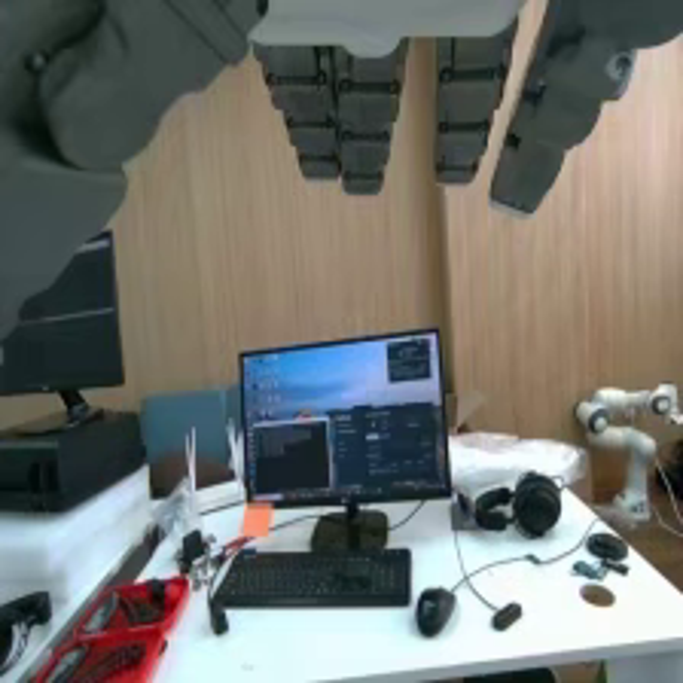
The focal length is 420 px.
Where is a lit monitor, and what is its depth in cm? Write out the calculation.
Location: (343, 419)
Edges: (241, 426), (442, 413)
Apparent span = √((442 − 241)² + (426 − 413)²) = 201 px
Actual span ≈ 52.6 cm
Distance from the camera = focal length × actual span / apparent span = 420 × 52.6 / 201 = 109.9 cm
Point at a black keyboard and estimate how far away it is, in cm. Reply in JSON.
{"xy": [312, 577], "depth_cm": 93.9}
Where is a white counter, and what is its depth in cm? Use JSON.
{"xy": [352, 647], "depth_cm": 76.3}
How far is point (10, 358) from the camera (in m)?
1.20
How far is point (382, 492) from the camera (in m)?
1.05
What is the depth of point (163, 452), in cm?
251.5
